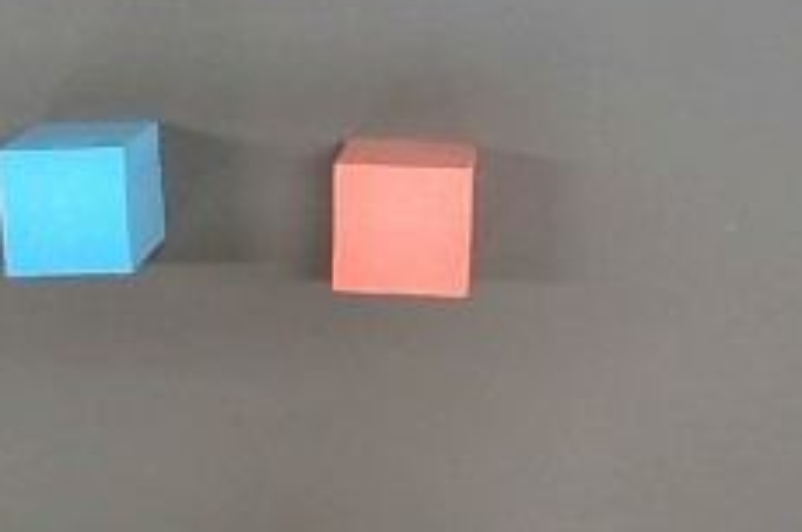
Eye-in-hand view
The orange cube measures 61 millimeters across.
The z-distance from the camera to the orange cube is 606 millimeters.
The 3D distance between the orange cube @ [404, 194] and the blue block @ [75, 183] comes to 146 millimeters.
